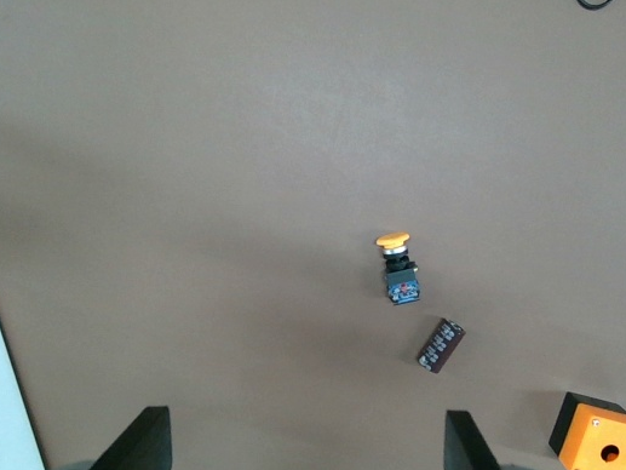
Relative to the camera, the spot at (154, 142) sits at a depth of 0.57 m.
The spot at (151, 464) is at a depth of 0.14 m.
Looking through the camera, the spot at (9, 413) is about 0.59 m away.
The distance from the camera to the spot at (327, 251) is 0.57 m.
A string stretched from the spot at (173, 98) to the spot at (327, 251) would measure 0.25 m.
